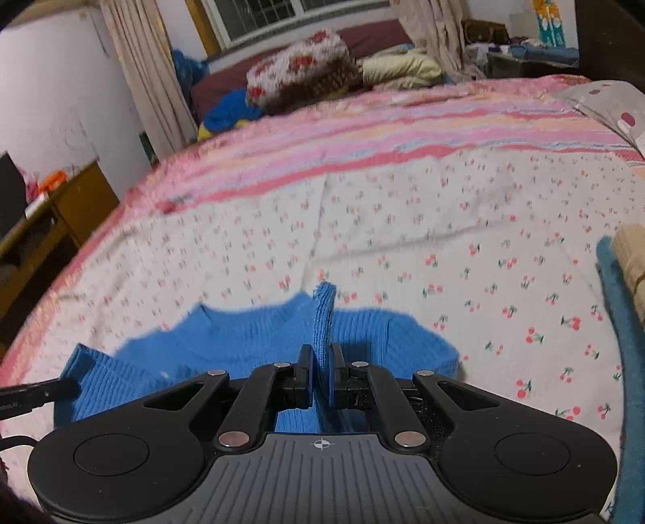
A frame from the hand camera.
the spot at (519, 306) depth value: 8 in
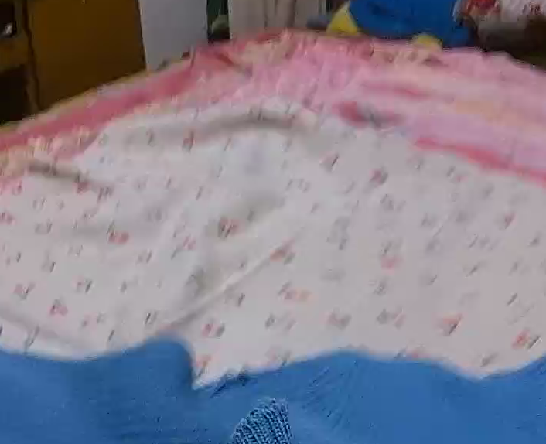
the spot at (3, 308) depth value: 13 in
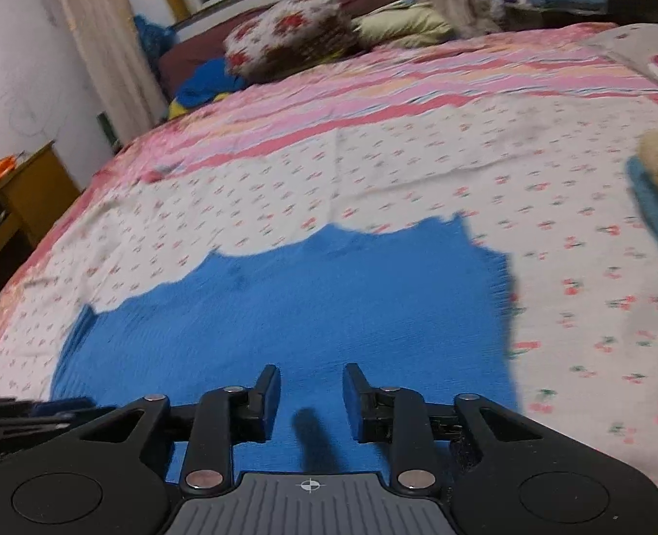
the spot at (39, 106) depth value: 60 in
